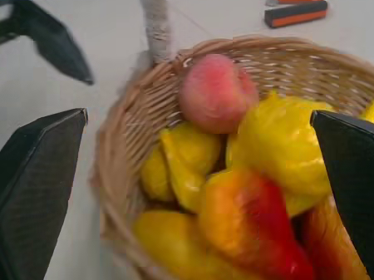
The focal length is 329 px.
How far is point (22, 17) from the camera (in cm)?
19.3
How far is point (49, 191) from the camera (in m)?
0.073
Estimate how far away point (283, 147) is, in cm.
17.8
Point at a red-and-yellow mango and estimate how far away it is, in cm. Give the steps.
Location: (247, 215)
Opposite edges: (216, 249), (290, 220)
Size in pixels = √((290 − 216)² + (249 − 220)²) = 79 px
Physical size ≈ 4.2 cm
Depth = focal length × physical size ÷ size in pixels = 329 × 4.2 ÷ 79 = 17.5 cm
